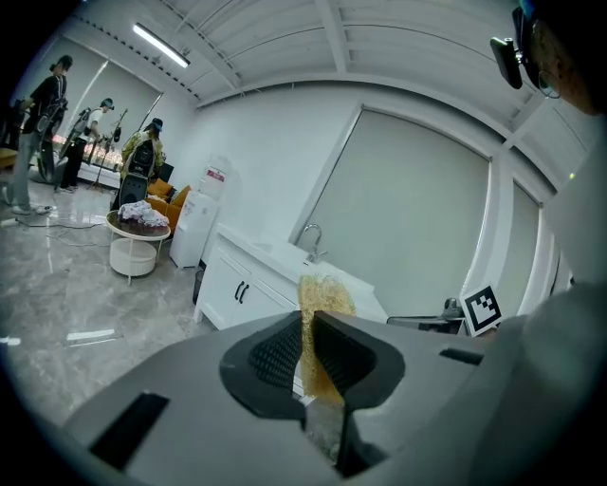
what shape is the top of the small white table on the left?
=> Round
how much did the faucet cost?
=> Can't tell from the photo
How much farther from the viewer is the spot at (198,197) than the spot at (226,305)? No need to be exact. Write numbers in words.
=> fifty-six centimetres
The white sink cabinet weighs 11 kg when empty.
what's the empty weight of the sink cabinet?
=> 11 kg
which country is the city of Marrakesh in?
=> Morocco
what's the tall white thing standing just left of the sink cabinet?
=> It's a water dispenser.
